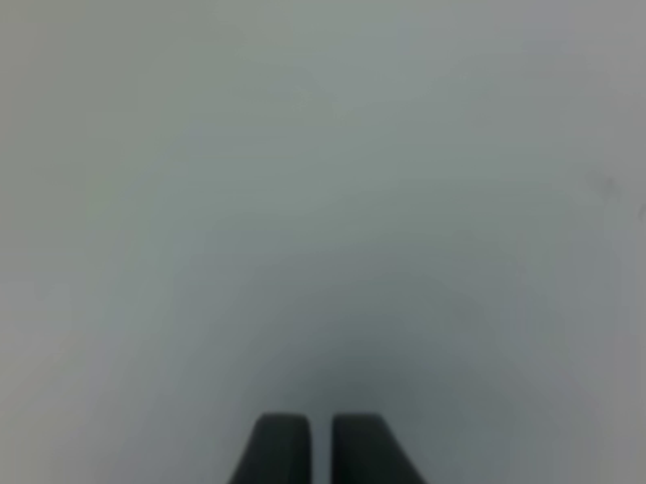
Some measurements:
Estimate the distance between the camera and pixel column 146, row 352. Answer in mm. Leave out the unit. 283
Find the distance between pixel column 292, row 253 and the camera. Answer in mm. Leave out the unit. 292
Compute the depth of pixel column 230, row 99 in camera coordinates. Answer in mm. Leave out the unit. 302
